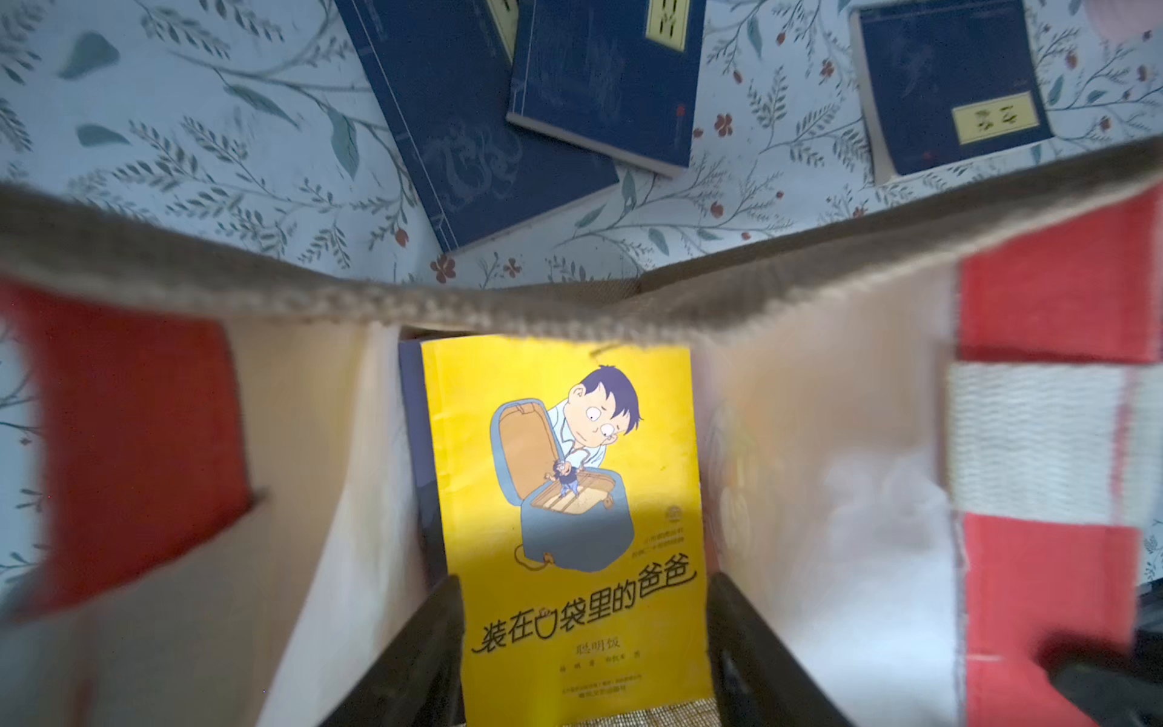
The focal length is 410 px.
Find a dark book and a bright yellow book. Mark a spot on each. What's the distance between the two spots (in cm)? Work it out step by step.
Dark book: at (607, 56), depth: about 27.4 cm
Bright yellow book: at (563, 425), depth: about 19.5 cm
Gap across the image: about 22.2 cm
Depth gap = 27.4 - 19.5 = 7.9 cm
Total distance = sqrt(gap across the image^2 + depth gap^2) = sqrt(22.2^2 + 7.9^2) = 23.6 cm
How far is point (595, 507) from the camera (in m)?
0.20
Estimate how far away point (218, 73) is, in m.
0.24
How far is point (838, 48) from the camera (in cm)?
33.3
